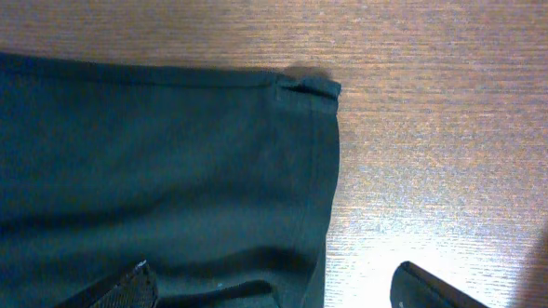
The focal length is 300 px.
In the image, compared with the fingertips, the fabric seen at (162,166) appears higher.
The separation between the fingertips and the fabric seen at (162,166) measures 15.2cm.
